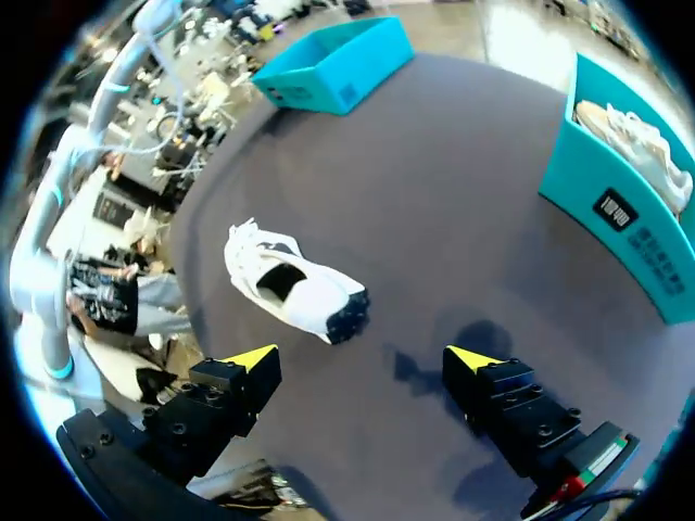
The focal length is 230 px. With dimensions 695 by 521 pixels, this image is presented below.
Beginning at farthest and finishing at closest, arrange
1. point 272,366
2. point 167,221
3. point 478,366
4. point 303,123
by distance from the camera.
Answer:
point 167,221
point 303,123
point 272,366
point 478,366

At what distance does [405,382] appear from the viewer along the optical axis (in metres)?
0.256

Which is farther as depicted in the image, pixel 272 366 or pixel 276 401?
pixel 276 401

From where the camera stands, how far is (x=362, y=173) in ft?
1.185

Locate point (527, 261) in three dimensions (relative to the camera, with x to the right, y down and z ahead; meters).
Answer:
(0.207, -0.007, 0.234)

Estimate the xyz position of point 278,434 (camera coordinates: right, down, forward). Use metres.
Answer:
(-0.146, 0.292, 0.299)

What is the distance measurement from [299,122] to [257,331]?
0.502 m

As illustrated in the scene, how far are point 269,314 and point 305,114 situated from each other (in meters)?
0.493

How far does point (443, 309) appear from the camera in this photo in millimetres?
263

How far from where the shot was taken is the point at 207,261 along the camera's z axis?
489 mm

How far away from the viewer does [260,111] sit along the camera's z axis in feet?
2.057

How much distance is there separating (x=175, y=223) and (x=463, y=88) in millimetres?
1051

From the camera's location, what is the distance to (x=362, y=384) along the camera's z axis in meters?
0.276

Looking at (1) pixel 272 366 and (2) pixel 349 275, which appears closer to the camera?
(1) pixel 272 366

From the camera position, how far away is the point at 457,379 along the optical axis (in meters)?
0.095

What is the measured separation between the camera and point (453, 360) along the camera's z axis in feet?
0.339

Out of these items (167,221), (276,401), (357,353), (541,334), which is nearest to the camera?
(541,334)

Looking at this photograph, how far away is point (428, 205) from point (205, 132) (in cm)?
360.2

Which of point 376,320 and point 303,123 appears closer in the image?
point 376,320

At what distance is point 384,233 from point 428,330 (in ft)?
0.472

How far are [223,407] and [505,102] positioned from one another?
21.04 inches

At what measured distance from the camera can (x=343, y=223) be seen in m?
0.350

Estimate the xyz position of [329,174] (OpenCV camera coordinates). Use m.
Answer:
(-0.060, -0.168, 0.390)
